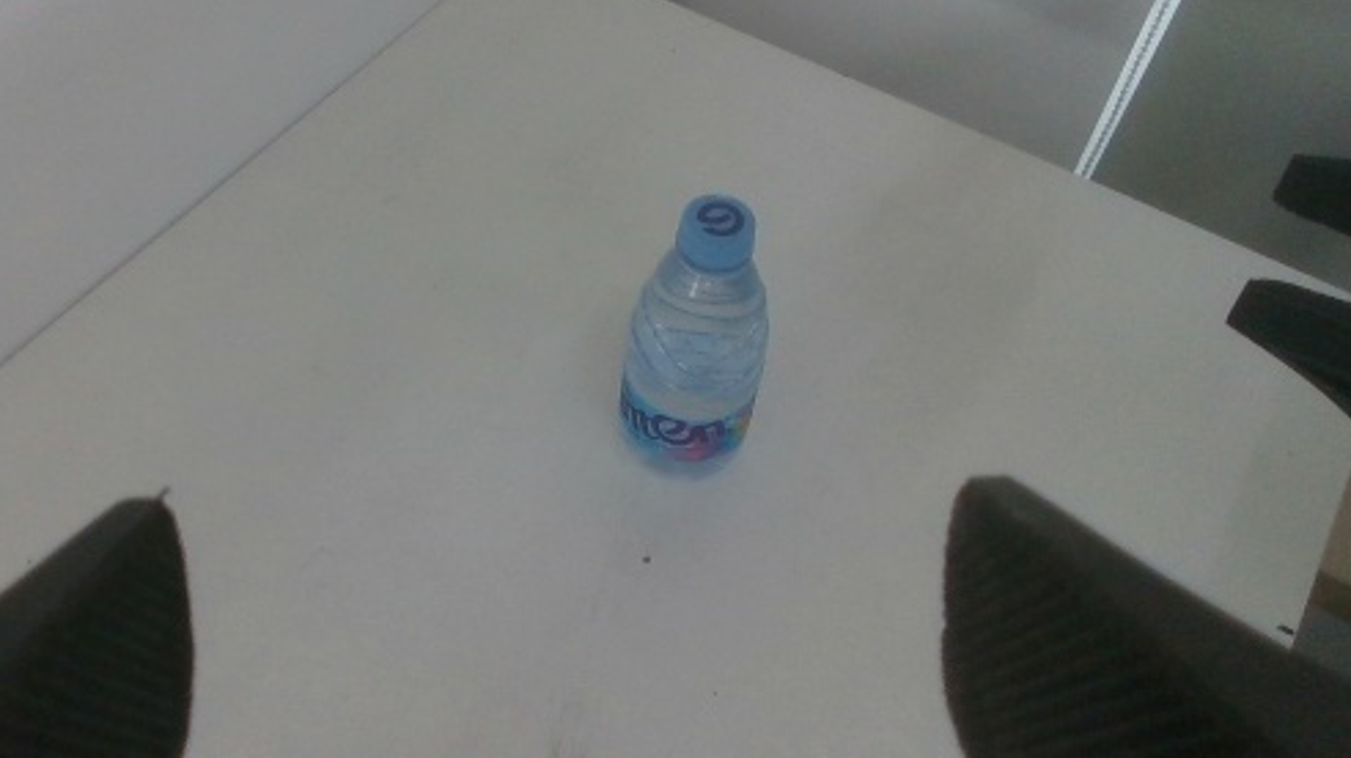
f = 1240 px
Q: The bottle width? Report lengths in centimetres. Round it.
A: 6
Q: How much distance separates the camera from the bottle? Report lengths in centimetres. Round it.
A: 54
